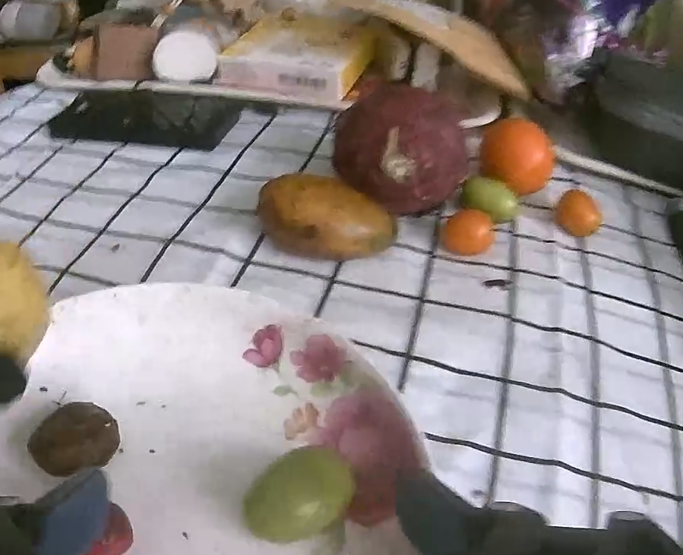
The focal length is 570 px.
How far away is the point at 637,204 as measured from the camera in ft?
1.254

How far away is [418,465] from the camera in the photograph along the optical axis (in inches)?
7.07

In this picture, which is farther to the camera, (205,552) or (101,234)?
(101,234)

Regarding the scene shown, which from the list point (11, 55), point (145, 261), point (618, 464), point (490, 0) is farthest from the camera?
point (11, 55)

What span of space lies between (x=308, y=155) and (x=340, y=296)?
140mm

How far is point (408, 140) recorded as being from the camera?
297mm

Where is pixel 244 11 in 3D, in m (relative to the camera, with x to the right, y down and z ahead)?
(-0.079, -0.241, 0.467)

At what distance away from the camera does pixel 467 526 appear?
9.7 centimetres

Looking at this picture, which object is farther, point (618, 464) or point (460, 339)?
point (460, 339)

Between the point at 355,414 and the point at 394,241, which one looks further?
the point at 394,241

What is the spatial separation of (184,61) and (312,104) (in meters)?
0.113

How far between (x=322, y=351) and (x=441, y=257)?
121 millimetres

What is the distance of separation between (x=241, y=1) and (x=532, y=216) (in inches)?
12.41

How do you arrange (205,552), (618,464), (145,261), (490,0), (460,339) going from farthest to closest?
(490,0) > (145,261) > (460,339) > (618,464) > (205,552)

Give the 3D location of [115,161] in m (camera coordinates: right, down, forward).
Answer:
(-0.157, -0.085, 0.375)

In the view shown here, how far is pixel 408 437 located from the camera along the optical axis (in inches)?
7.41

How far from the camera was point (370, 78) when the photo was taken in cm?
47.3

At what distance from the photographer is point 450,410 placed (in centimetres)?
23.6

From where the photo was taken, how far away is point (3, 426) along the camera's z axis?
7.74 inches

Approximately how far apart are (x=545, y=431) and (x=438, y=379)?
53 mm

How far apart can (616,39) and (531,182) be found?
0.191 meters

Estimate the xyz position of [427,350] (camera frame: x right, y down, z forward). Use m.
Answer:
(0.040, 0.033, 0.261)

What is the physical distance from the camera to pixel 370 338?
264 millimetres
